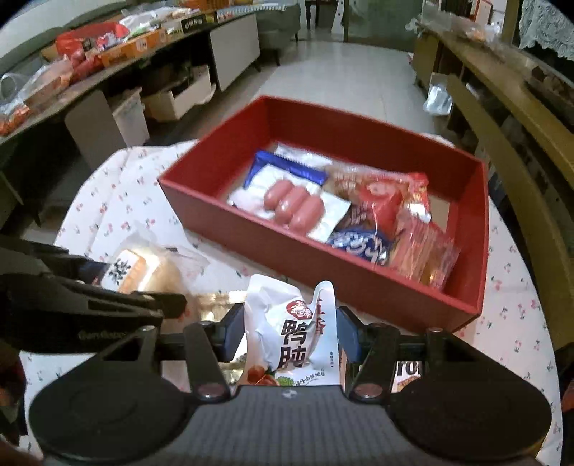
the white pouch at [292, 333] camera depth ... 135 mm.
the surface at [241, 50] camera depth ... 981 mm.
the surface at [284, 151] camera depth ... 302 mm.
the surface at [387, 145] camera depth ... 276 mm.
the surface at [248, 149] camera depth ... 320 mm.
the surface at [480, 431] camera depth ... 34 mm.
